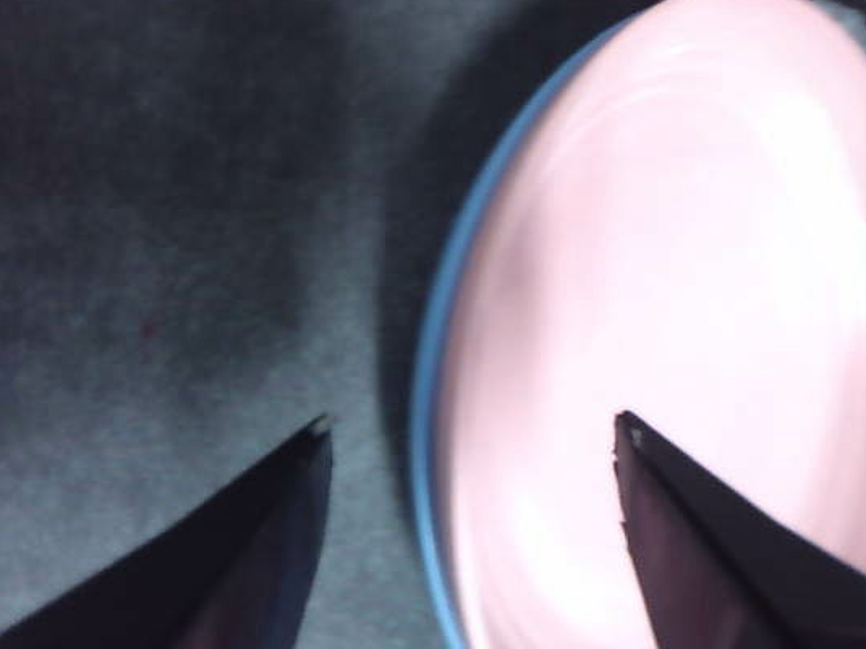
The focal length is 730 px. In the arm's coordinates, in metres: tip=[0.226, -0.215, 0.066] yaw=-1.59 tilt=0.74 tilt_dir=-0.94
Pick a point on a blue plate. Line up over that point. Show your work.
Blue plate: at (424, 358)
Where the gripper would land: (448, 430)
Error right in the picture ~ -0.001 m
Error up in the picture ~ 0.012 m
Picture right, in the arm's axes = (cos(yaw), sin(yaw)) = (cos(-1.59), sin(-1.59)) = (-0.019, -1.000)
Picture up, in the arm's axes = (-sin(yaw), cos(yaw)) = (1.000, -0.019)
Move = error right * picture right + error up * picture up = -0.001 * (-0.019, -1.000) + 0.012 * (1.000, -0.019) = (0.012, 0.001) m
Target = tip + move = (0.226, -0.215) + (0.012, 0.001) = (0.238, -0.214) m
Distance to move = sqrt(0.012**2 + 0.001**2) = 0.012 m
Lined up already (within 0.02 m)? 0.012 < 0.02, so yes
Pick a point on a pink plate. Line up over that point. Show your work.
Pink plate: at (690, 309)
Where the gripper would land: (448, 430)
Error right in the picture ~ 0.099 m
Error up in the picture ~ 0.021 m
Picture right, in the arm's axes = (cos(yaw), sin(yaw)) = (cos(-1.59), sin(-1.59)) = (-0.019, -1.000)
Picture up, in the arm's axes = (-sin(yaw), cos(yaw)) = (1.000, -0.019)
Move = error right * picture right + error up * picture up = 0.099 * (-0.019, -1.000) + 0.021 * (1.000, -0.019) = (0.019, -0.099) m
Target = tip + move = (0.226, -0.215) + (0.019, -0.099) = (0.245, -0.314) m
Distance to move = sqrt(0.019**2 + (-0.099)**2) = 0.101 m
Lined up already (within 0.02 m)? 0.101 >= 0.02, so no
